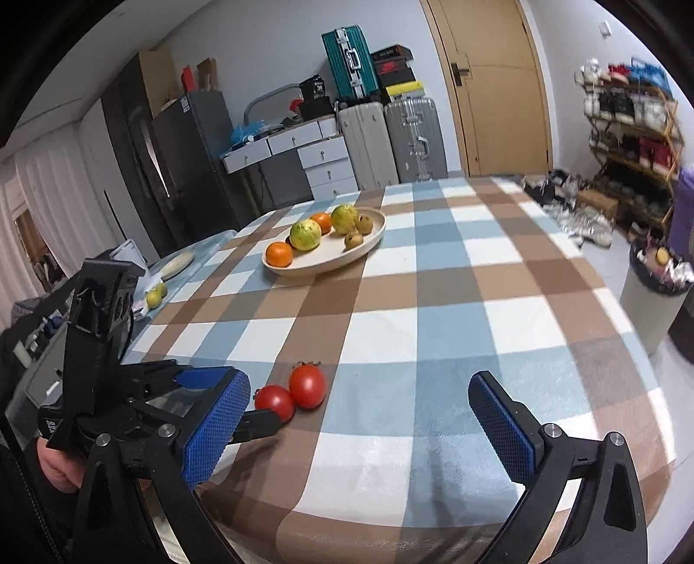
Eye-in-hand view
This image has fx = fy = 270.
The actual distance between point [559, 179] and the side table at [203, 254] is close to two thousand five hundred sixty-seven millimetres.
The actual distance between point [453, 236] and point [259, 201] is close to two thousand three hundred forty-four millimetres.
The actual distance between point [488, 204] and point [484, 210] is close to twenty-nine millimetres.
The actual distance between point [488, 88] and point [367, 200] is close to two thousand two hundred twenty-four millimetres.
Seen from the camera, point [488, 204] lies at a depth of four hundred nineteen millimetres.
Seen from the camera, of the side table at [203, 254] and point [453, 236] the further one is the side table at [203, 254].
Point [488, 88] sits one thousand five hundred eighty-six millimetres from the camera.
